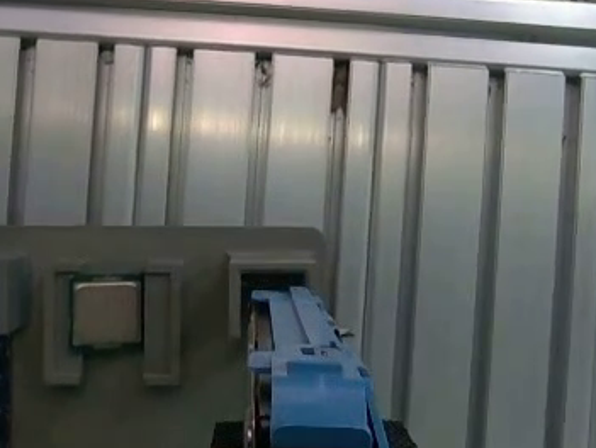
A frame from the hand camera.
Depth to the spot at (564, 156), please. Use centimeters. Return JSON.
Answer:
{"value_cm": 35.7}
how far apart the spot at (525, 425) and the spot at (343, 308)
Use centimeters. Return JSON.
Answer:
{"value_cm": 11.1}
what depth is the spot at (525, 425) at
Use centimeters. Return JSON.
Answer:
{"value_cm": 35.3}
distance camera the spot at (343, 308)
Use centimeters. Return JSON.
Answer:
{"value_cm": 34.5}
